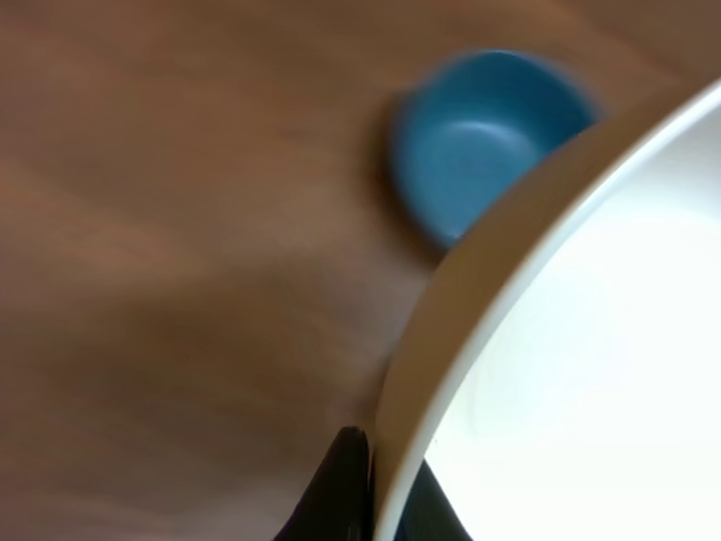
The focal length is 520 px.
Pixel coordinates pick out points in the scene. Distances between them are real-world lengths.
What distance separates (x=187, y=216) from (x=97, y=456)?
168mm

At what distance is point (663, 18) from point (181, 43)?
0.454 m

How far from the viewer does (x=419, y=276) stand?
1.296ft

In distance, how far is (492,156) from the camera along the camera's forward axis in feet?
1.393

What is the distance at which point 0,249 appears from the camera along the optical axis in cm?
34.6

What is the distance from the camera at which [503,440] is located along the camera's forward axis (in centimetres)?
13.5

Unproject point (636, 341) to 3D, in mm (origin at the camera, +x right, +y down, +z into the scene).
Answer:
(73, 19, 133)

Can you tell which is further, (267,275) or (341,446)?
(267,275)

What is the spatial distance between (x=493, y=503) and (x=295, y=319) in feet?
0.816

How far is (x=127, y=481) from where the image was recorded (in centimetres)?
33.4

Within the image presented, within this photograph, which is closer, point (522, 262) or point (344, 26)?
point (522, 262)

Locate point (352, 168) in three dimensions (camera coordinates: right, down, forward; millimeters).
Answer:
(-6, -79, 402)

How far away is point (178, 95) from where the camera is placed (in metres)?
0.388

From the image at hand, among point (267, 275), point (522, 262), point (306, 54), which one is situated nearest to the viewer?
point (522, 262)

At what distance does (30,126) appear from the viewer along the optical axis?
1.194 feet

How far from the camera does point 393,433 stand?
0.252ft

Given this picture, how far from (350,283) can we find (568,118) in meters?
0.219

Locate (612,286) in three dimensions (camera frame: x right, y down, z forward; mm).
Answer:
(63, 4, 127)

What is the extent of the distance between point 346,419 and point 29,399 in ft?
0.672

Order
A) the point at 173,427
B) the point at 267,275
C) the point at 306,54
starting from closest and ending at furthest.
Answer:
1. the point at 173,427
2. the point at 267,275
3. the point at 306,54

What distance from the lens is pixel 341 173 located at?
40.0 centimetres

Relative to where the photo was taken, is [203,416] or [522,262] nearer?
[522,262]

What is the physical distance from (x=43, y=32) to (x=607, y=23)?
0.482 metres
